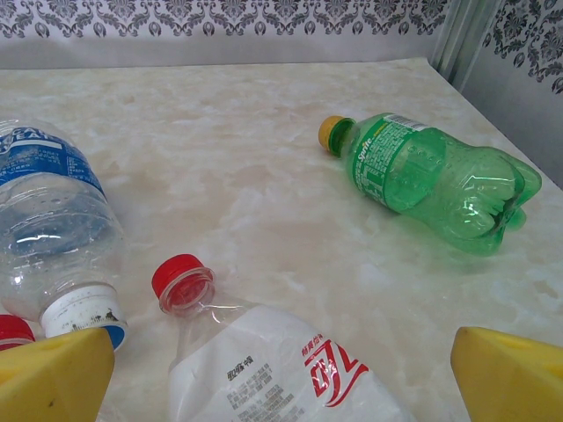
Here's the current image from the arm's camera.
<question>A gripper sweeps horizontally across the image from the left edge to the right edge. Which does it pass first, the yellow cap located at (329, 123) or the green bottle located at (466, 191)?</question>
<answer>the yellow cap</answer>
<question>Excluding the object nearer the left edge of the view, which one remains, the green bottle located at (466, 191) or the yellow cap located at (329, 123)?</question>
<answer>the green bottle</answer>
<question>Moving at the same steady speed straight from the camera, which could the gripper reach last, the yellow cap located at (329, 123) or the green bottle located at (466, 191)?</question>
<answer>the yellow cap</answer>
